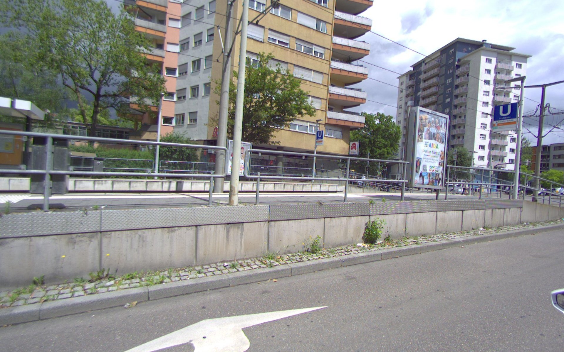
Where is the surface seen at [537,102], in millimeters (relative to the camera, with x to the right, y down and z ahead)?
(21198, -6079, 24197)

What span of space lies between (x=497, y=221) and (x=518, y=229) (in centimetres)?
60

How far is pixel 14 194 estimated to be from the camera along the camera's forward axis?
4755 mm

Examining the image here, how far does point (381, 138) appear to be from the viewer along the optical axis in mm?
41353

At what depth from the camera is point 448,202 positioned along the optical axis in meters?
7.69

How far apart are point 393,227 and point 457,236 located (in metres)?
1.88

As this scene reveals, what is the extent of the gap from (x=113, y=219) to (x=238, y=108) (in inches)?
92.4

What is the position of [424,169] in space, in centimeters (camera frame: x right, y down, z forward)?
(351, -20, 725)

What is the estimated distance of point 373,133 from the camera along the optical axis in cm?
4110

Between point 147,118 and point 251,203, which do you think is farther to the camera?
point 147,118

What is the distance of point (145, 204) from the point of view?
4256mm

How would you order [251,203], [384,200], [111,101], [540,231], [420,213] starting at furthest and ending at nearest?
[111,101] → [540,231] → [420,213] → [384,200] → [251,203]

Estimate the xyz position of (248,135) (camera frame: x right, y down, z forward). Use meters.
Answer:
(-3.25, -3.71, 26.04)

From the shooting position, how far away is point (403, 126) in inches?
277

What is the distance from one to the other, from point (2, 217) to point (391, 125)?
4317 centimetres

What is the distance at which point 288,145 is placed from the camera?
32.3 m

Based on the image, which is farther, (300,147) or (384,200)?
(300,147)

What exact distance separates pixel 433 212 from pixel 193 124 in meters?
28.2

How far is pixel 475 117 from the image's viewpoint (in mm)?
76350

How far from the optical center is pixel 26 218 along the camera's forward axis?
3.28m

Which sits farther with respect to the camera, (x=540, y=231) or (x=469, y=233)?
(x=540, y=231)

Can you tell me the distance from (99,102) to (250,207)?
2757 centimetres

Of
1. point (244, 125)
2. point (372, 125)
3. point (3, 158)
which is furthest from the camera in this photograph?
point (372, 125)
